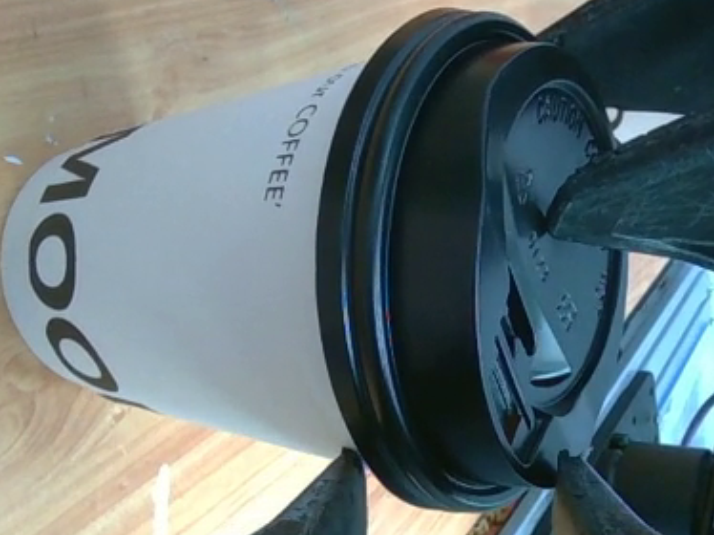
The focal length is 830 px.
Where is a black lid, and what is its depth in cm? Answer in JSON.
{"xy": [470, 306], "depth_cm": 11.8}
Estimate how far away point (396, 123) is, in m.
0.121
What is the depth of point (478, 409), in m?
0.122
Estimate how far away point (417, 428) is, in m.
0.126
